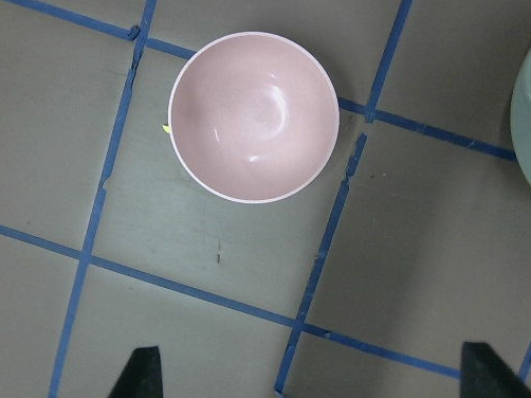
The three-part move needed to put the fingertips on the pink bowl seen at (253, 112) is 29 mm to the left, 92 mm up and 350 mm forward.
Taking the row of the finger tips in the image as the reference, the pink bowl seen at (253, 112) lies above it.
